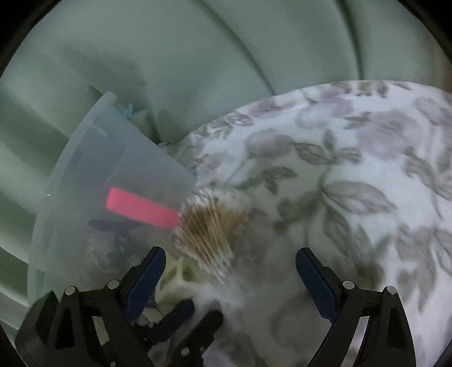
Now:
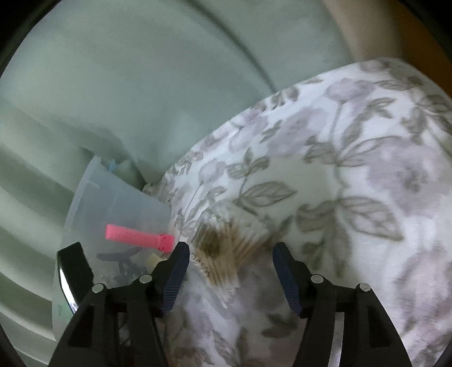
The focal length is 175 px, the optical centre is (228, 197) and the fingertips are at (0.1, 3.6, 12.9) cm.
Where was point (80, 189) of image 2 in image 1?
[78, 134]
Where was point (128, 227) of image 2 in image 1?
[137, 193]
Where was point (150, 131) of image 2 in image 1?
[188, 77]
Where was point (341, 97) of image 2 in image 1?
[432, 117]
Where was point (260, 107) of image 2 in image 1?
[343, 87]
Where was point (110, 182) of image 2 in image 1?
[122, 132]
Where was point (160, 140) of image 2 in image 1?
[198, 92]
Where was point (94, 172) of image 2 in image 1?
[101, 114]
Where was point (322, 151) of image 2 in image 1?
[420, 169]
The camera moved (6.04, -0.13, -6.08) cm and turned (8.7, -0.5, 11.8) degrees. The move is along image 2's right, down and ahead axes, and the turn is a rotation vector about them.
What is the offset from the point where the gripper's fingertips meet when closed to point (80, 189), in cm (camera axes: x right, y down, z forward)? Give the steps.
Same point in image 1: (78, 134)
Lens distortion: too large to triangulate
Estimated depth ≈ 17.8 cm
Right of the camera ≈ -20.7 cm
Down from the camera ≈ -1.2 cm
Offset = (right, down, depth) - fingertips = (-20.7, -1.2, 17.8) - (0.1, 3.6, 12.9) = (-20.8, -4.8, 4.9) cm
Between the fingers? no
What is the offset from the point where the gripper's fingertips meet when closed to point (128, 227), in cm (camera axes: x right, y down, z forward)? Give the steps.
Same point in image 1: (137, 193)
Lens distortion: too large to triangulate
Estimated depth ≈ 23.2 cm
Right of the camera ≈ -15.3 cm
Down from the camera ≈ 4.5 cm
Offset = (right, down, depth) - fingertips = (-15.3, 4.5, 23.2) - (0.1, 3.6, 12.9) = (-15.4, 0.9, 10.3) cm
Between the fingers? no
